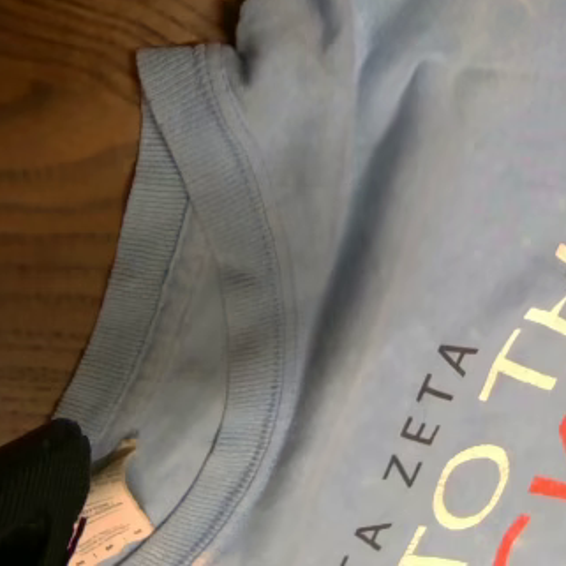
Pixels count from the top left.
Input: Determine the displacement, expressed in the gripper frame, that brings the fingertips to the small beige neck label at (120,528). Use inches.
Output: 2.9in left, 3.2in down and 1.9in forward from the fingertips.
